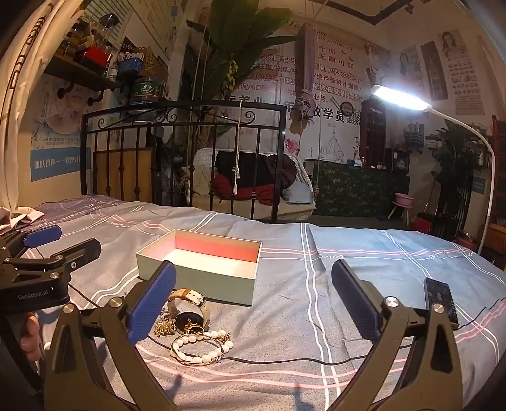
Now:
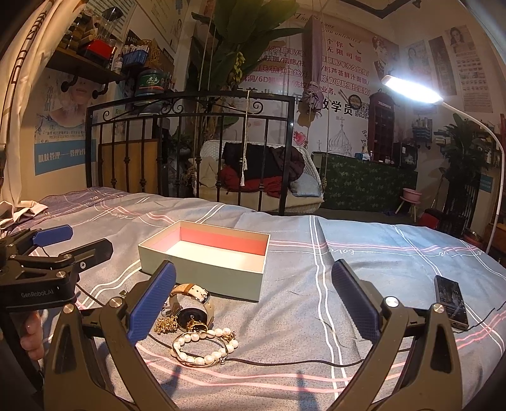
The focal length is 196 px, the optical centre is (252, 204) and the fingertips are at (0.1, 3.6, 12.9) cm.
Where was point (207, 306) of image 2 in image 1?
[203, 309]
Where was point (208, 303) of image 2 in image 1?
[204, 307]
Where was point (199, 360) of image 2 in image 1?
[197, 359]
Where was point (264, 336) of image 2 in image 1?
[257, 337]
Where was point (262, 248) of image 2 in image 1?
[254, 255]
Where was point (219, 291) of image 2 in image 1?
[214, 296]
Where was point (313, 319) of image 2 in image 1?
[303, 321]
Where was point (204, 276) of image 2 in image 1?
[199, 282]
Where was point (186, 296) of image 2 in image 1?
[183, 300]
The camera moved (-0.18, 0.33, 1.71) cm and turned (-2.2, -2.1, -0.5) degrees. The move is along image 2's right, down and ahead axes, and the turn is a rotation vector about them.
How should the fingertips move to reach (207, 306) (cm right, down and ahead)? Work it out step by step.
Same point in image 1: (203, 309)
Lens distortion: too large to triangulate
Estimated depth ≈ 18.2 cm
Right of the camera ≈ -4.7 cm
Down from the camera ≈ 10.8 cm
Offset = (right, down, depth) - fingertips = (-4.7, 10.8, 18.2) - (0.1, 3.6, 12.9) = (-4.8, 7.2, 5.3) cm
Between the fingers? no
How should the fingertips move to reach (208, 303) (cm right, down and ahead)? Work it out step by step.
Same point in image 1: (204, 307)
Lens distortion: too large to triangulate
Estimated depth ≈ 18.6 cm
Right of the camera ≈ -4.6 cm
Down from the camera ≈ 10.6 cm
Offset = (right, down, depth) - fingertips = (-4.6, 10.6, 18.6) - (0.1, 3.6, 12.9) = (-4.7, 7.0, 5.7) cm
Between the fingers? no
